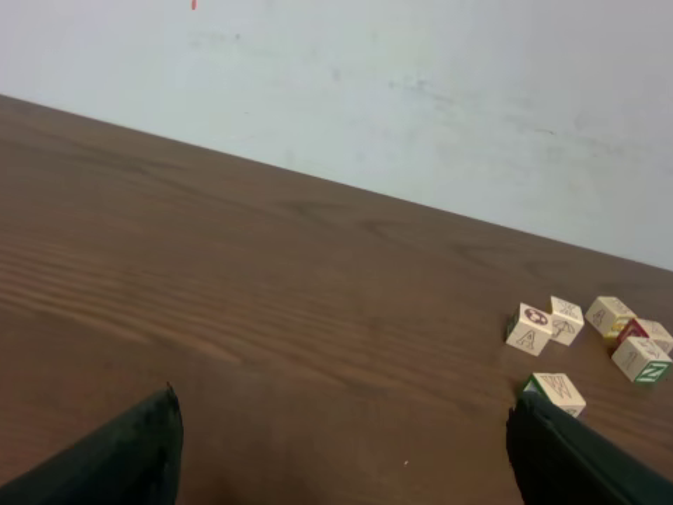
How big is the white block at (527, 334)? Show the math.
True size ≈ 3.7 cm
Edge pixels: (521, 350), (538, 311)
Apparent size = sqrt((538 - 521)^2 + (350 - 311)^2) = 43 px
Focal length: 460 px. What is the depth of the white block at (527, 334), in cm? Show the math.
Distance = focal length * true size / apparent size = 460 * 3.7 / 43 = 39.6 cm
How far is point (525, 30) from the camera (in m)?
0.513
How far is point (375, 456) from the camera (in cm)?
28.0
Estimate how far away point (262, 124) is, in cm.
57.8
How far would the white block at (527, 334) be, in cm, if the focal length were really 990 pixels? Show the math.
Distance = focal length * true size / apparent size = 990 * 3.7 / 43 = 85.2 cm
